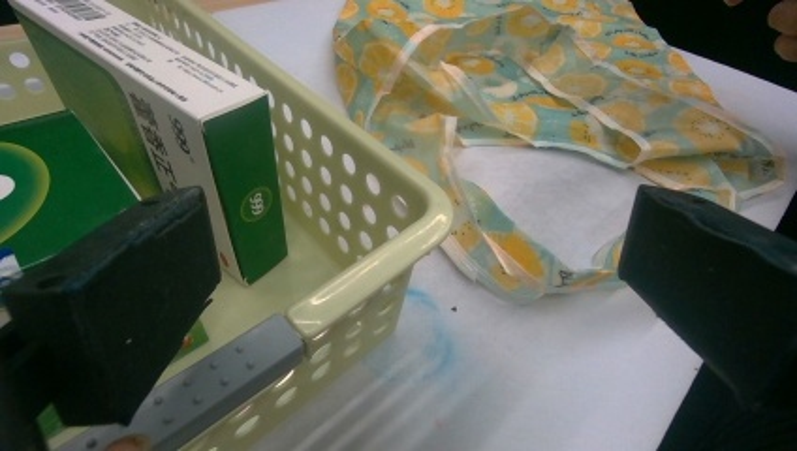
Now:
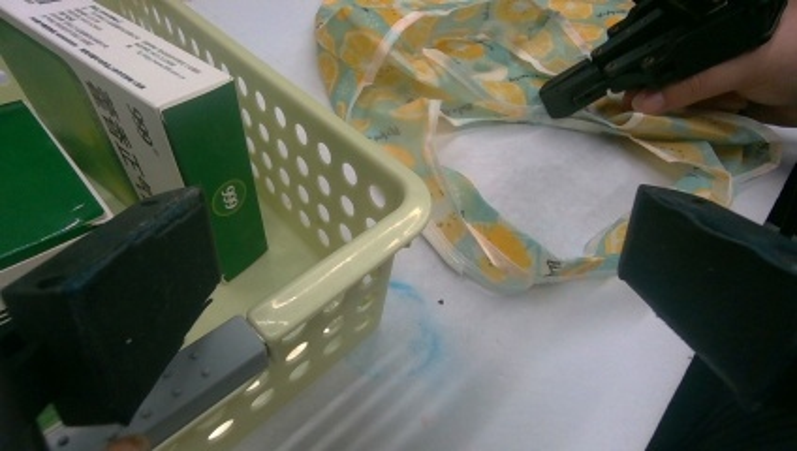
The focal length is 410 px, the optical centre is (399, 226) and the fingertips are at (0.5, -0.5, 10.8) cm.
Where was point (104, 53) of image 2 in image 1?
[148, 67]
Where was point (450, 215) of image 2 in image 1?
[465, 224]
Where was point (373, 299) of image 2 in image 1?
[391, 305]
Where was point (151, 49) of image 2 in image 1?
[190, 64]
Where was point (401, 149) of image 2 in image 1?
[416, 161]
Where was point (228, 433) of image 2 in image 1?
[252, 429]
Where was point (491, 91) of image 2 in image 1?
[500, 110]
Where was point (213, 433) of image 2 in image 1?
[240, 428]
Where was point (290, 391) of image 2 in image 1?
[310, 391]
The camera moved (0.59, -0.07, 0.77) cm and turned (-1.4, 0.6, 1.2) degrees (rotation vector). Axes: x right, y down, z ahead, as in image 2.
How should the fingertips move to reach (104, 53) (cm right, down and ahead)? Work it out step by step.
Same point in image 1: (148, 67)
Lens distortion: small
Corrected for the turn = (148, 67) rotated by (1.4, -0.6, -1.2) degrees = (136, 60)
Shift in x = 136 - 104 = 32 px
Pixels from centre = 136 - 399 = -263 px
Depth = (focal length * move right - pixels from centre * move ahead) / shift = (410 * 0.59 - (-263) * 0.77) / 32 = (241.9 - (-202.51)) / 32 = 444.41 / 32 = 13.9 cm
Right of the camera = (x - centre x) * depth / focal length = (104 - 399) * 13.9 / 410 = -10.0 cm
Down from the camera = (y - centre y) * depth / focal length = (53 - 226) * 13.9 / 410 = -5.9 cm
From the fingertips = (right, down, depth) - fingertips = (-10.0, -5.9, 13.9) - (0.5, -0.5, 10.8) = (-10.5, -5.4, 3.1) cm
Between the fingers? no
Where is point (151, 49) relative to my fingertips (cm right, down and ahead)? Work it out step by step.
Same point in image 1: (190, 64)
Lens distortion: small
Corrected for the turn = (190, 64) rotated by (1.4, -0.6, -1.2) degrees = (179, 56)
Shift in x = 179 - 151 = 28 px
Pixels from centre = 179 - 399 = -220 px
Depth = (focal length * move right - pixels from centre * move ahead) / shift = (410 * 0.59 - (-220) * 0.77) / 28 = (241.9 - (-169.4)) / 28 = 411.3 / 28 = 14.7 cm
Right of the camera = (x - centre x) * depth / focal length = (151 - 399) * 14.7 / 410 = -8.9 cm
Down from the camera = (y - centre y) * depth / focal length = (49 - 226) * 14.7 / 410 = -6.3 cm
From the fingertips = (right, down, depth) - fingertips = (-8.9, -6.3, 14.7) - (0.5, -0.5, 10.8) = (-9.4, -5.8, 3.9) cm
Between the fingers? no
